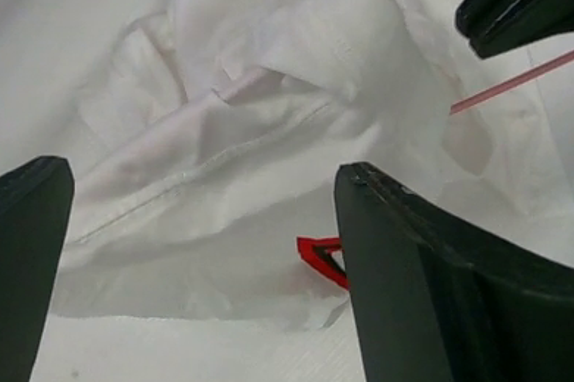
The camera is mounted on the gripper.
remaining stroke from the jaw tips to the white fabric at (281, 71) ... 40 mm
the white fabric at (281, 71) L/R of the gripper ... Right
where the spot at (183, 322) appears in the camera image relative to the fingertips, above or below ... Below
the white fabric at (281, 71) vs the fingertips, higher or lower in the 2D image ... Higher
